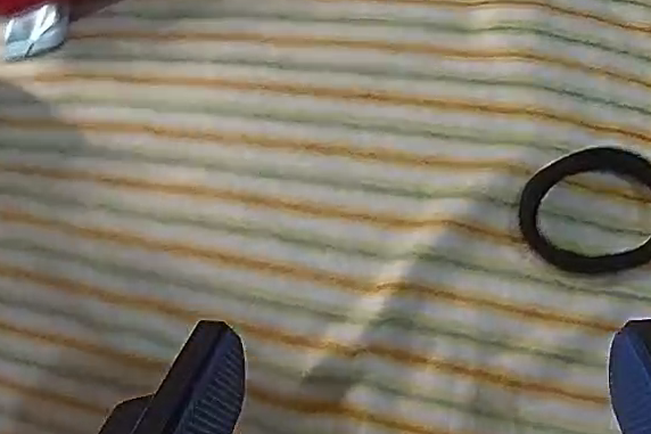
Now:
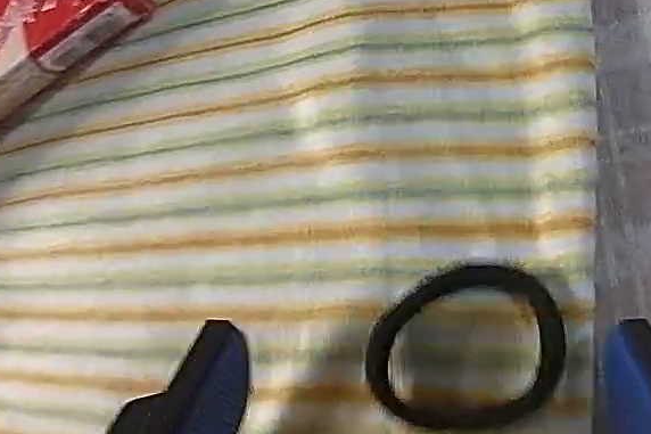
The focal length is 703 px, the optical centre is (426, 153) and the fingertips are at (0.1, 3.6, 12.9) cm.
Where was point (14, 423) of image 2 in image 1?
[130, 227]
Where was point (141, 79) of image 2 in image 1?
out of view
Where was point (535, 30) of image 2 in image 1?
out of view
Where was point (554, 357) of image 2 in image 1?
out of view
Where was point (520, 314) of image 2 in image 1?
[636, 197]
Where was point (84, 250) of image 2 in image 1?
[248, 85]
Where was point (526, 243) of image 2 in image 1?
[647, 147]
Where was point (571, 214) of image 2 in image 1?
out of view
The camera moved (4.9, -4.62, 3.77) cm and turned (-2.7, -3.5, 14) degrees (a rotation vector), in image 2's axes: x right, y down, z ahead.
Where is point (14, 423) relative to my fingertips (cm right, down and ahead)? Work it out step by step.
Match in image 1: (130, 227)
Lens distortion: too large to triangulate
Estimated depth: about 17.1 cm
Right of the camera: about -12.2 cm
Down from the camera: about 8.0 cm
Offset = (right, down, depth) - fingertips = (-12.2, 8.0, 17.1) - (0.1, 3.6, 12.9) = (-12.3, 4.4, 4.2) cm
Between the fingers? no
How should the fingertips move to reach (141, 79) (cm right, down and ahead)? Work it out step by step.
Match in image 1: out of view, so can't triangulate
Estimated depth: about 19.1 cm
Right of the camera: about -8.2 cm
Down from the camera: about -2.1 cm
Offset = (right, down, depth) - fingertips = (-8.2, -2.1, 19.1) - (0.1, 3.6, 12.9) = (-8.3, -5.7, 6.2) cm
Between the fingers? no
